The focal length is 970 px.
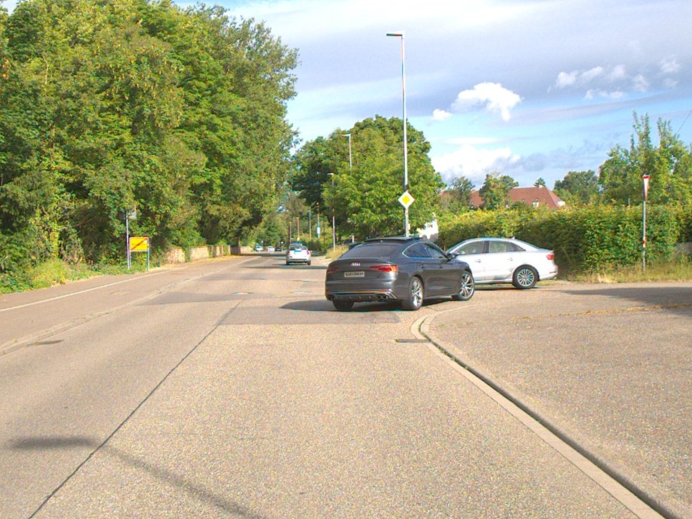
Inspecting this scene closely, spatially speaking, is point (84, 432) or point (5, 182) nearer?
point (84, 432)

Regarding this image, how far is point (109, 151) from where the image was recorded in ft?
153

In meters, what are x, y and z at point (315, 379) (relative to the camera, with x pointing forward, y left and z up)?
(10.72, 0.35, -1.26)

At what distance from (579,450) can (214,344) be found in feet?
26.0

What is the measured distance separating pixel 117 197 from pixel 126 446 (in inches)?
1532

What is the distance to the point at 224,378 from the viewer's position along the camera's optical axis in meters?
10.8

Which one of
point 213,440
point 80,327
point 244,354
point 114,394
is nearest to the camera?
point 213,440

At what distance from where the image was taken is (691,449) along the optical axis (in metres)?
6.95

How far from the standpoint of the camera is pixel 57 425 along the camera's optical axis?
8421mm

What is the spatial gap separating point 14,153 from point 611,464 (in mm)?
28453

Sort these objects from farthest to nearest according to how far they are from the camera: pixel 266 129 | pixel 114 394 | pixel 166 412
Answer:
pixel 266 129 > pixel 114 394 > pixel 166 412

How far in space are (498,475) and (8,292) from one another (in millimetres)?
25427

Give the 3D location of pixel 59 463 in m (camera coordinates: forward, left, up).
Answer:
(6.82, 2.04, -1.38)

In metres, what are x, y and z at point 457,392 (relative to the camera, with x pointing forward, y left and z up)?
(9.79, -1.12, -1.27)

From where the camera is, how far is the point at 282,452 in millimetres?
7082

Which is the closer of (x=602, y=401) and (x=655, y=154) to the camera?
(x=602, y=401)

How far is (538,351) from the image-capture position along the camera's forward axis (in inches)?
497

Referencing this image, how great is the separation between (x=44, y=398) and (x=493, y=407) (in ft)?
15.2

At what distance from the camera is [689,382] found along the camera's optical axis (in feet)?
31.3

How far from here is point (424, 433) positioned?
25.7 feet

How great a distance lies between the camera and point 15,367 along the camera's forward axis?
13239 mm

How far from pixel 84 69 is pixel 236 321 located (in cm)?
3275

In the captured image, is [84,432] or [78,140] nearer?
[84,432]
